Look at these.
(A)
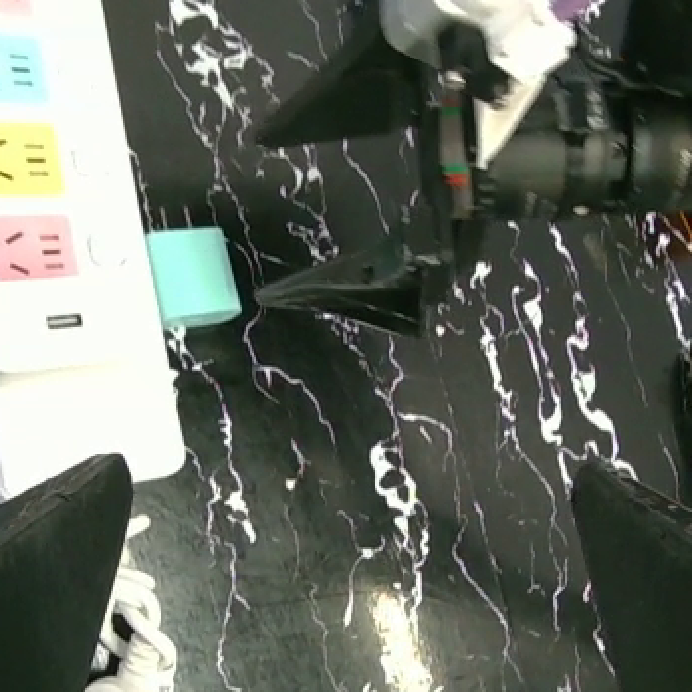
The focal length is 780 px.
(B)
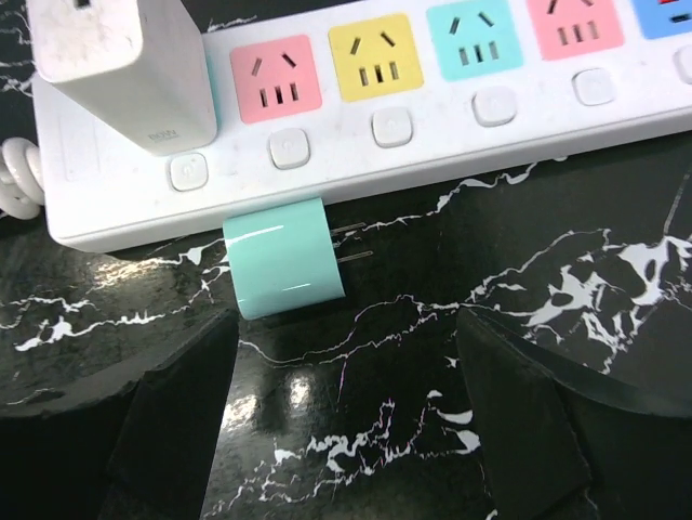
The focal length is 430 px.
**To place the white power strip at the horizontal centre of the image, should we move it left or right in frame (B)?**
Right.

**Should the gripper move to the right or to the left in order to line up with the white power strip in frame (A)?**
Left.

